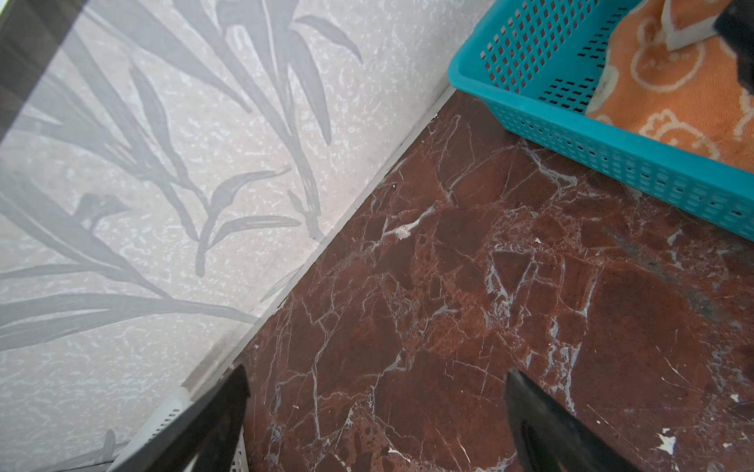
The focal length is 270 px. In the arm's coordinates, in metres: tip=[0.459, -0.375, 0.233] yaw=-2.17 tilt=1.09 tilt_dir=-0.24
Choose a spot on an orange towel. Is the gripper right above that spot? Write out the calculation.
Orange towel: pixel (674, 97)
Spot straight below the gripper: (499, 390)
Gap right in the picture ≈ 0.206 m
Gap up in the picture ≈ 0.217 m
Picture right, in the arm's axes = (cos(yaw), sin(yaw)) = (cos(-2.17), sin(-2.17)) = (-0.564, -0.826)
Picture up, in the arm's axes = (-sin(yaw), cos(yaw)) = (0.826, -0.564)
Move = gap right × picture right + gap up × picture up = 0.206 × (-0.564, -0.826) + 0.217 × (0.826, -0.564) = (0.063, -0.293) m
New position = tip + move = (0.459, -0.375) + (0.063, -0.293) = (0.522, -0.668) m
Length of the move = √(0.063² + (-0.293)²) = 0.300 m
Lined up (within 0.02 m)? 0.300 ≥ 0.02, so no
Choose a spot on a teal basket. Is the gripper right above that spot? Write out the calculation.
Teal basket: pixel (530, 59)
Spot straight below the gripper: (499, 390)
Gap right in the picture ≈ 0.119 m
Gap up in the picture ≈ 0.328 m
Picture right, in the arm's axes = (cos(yaw), sin(yaw)) = (cos(-2.17), sin(-2.17)) = (-0.564, -0.826)
Picture up, in the arm's axes = (-sin(yaw), cos(yaw)) = (0.826, -0.564)
Move = gap right × picture right + gap up × picture up = 0.119 × (-0.564, -0.826) + 0.328 × (0.826, -0.564) = (0.204, -0.283) m
New position = tip + move = (0.459, -0.375) + (0.204, -0.283) = (0.663, -0.658) m
Length of the move = √(0.204² + (-0.283)²) = 0.349 m
Lined up (within 0.02 m)? 0.349 ≥ 0.02, so no
